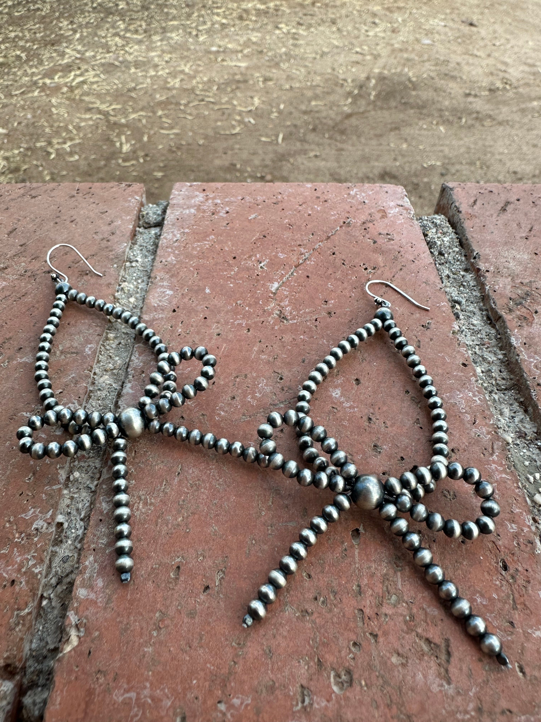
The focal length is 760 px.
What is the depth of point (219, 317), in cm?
19.8
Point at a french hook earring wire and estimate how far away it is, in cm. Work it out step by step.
Pixel: (396, 289)
Endpoints: (364, 287), (429, 308)
Apparent size = sqrt((429 - 364)^2 + (308 - 287)^2) = 68 px
Actual size: about 1.8 cm
Distance from the camera = focal length * actual size / apparent size = 760 * 1.8 / 68 = 20.1 cm
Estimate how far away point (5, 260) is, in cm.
21.5
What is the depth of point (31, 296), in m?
0.207
